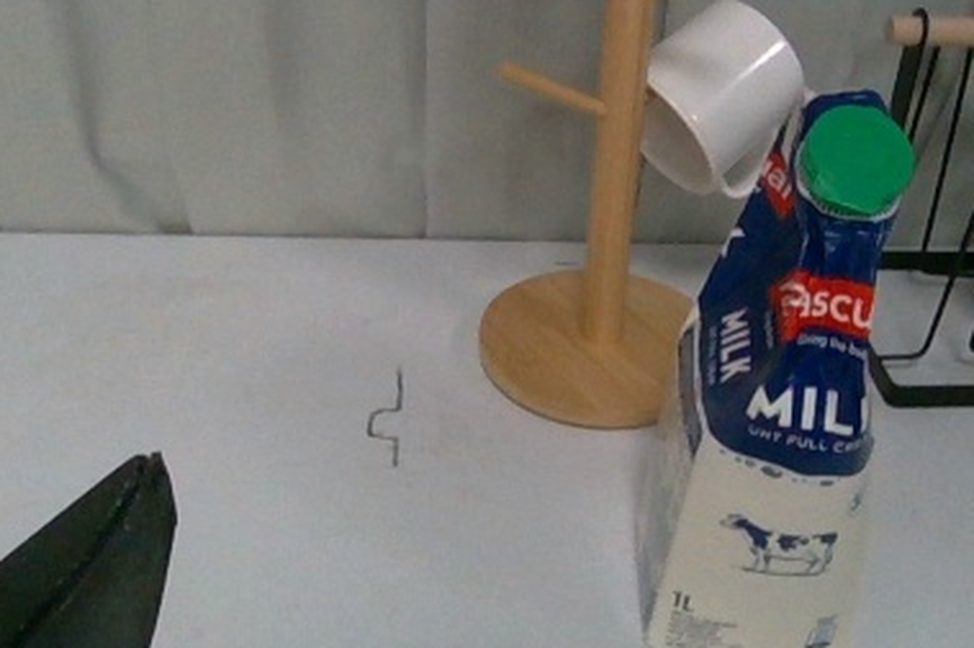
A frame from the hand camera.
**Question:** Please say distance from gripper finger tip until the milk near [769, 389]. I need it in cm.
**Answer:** 21.8 cm

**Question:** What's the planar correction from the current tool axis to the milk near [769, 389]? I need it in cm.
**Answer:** 7.8 cm right and 11.9 cm down

